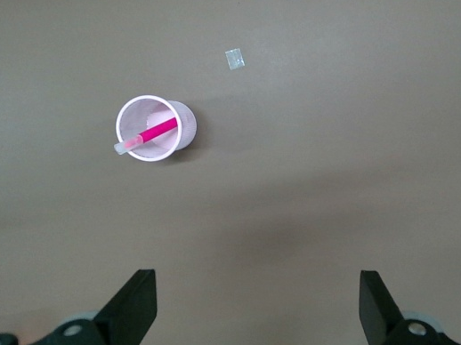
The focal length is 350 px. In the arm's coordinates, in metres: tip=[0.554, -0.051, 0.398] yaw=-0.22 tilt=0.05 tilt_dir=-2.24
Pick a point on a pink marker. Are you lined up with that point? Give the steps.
Pink marker: at (129, 144)
Where the gripper would land: (280, 153)
Gap right in the picture ≈ -0.197 m
Gap up in the picture ≈ 0.032 m
Picture right, in the arm's axes = (cos(yaw), sin(yaw)) = (cos(-0.22), sin(-0.22)) = (0.976, -0.218)
Picture up, in the arm's axes = (-sin(yaw), cos(yaw)) = (0.218, 0.976)
Move = gap right × picture right + gap up × picture up = -0.197 × (0.976, -0.218) + 0.032 × (0.218, 0.976) = (-0.185, 0.074) m
Target = tip + move = (0.554, -0.051) + (-0.185, 0.074) = (0.369, 0.023) m
Length of the move = √((-0.185)² + 0.074²) = 0.199 m
Lined up (within 0.02 m)? 0.199 ≥ 0.02, so no
